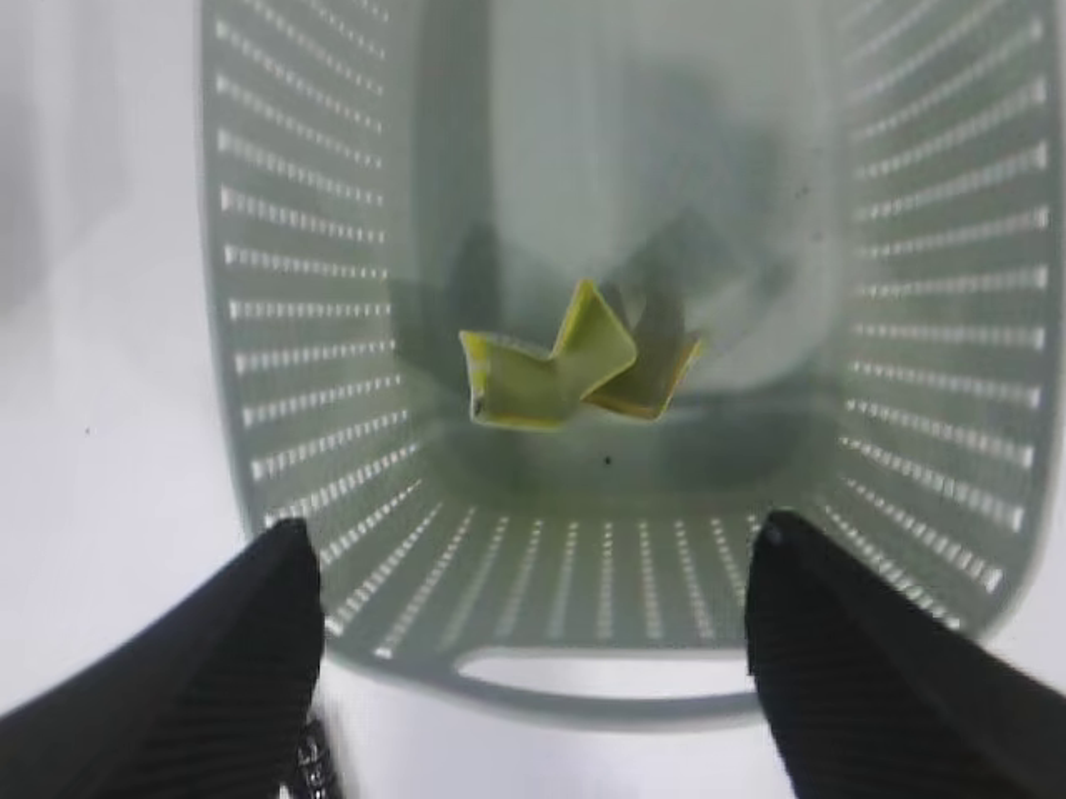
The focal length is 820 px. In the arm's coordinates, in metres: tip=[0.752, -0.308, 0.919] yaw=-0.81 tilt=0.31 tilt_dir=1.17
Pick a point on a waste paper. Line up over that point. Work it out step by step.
Waste paper: at (567, 365)
Spot straight below the gripper: (565, 420)
Offset right in the image ~ 0.000 m
Offset up in the image ~ 0.015 m
Image right, in the arm's axes = (cos(yaw), sin(yaw)) = (cos(-0.81), sin(-0.81)) = (0.689, -0.724)
Image up, in the arm's axes = (-sin(yaw), cos(yaw)) = (0.724, 0.689)
Move = offset right * image right + offset up * image up = 0.000 * (0.689, -0.724) + 0.015 * (0.724, 0.689) = (0.011, 0.010) m
New position = tip + move = (0.752, -0.308) + (0.011, 0.010) = (0.763, -0.298) m
Distance to move = sqrt(0.011**2 + 0.010**2) = 0.015 m
Already lined up (within 0.02 m)? 0.015 < 0.02, so yes
